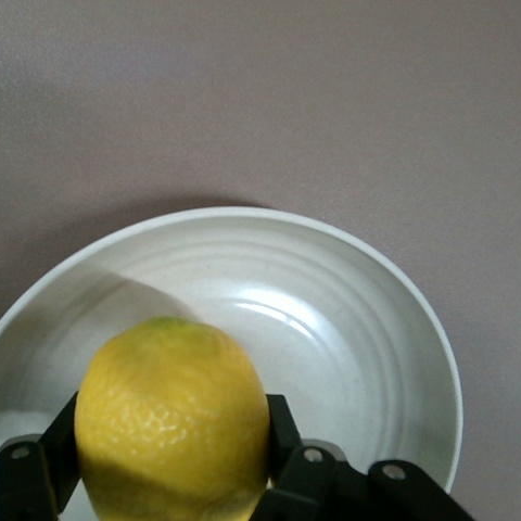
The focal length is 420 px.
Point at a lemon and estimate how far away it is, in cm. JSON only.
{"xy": [173, 418], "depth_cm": 10.9}
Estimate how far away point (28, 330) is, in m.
0.14
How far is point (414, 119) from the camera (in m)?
0.16
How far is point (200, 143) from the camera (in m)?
0.15
